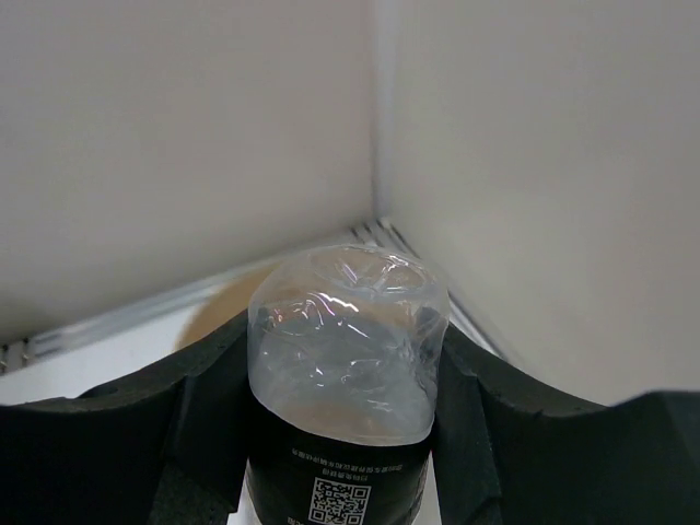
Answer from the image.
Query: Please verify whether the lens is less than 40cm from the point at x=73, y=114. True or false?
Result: false
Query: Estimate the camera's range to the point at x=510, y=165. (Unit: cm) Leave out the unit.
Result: 51.2
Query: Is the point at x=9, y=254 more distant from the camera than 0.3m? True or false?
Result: true
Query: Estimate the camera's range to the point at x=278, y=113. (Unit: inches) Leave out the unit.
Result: 26.6
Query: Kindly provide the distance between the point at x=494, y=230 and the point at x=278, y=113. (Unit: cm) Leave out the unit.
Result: 37.7
